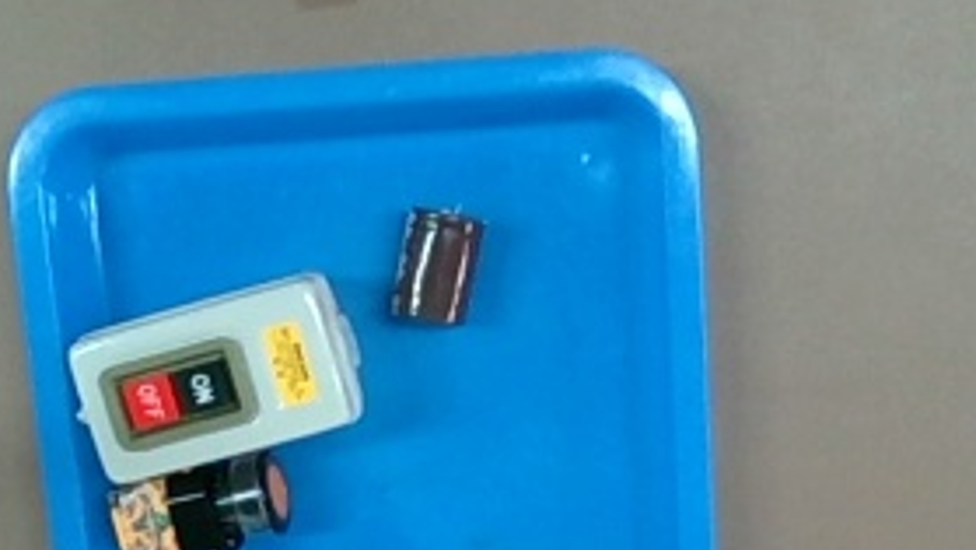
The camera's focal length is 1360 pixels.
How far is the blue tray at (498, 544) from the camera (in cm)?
53.8
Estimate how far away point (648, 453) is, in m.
0.555
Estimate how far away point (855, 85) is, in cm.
53.0
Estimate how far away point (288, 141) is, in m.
0.537
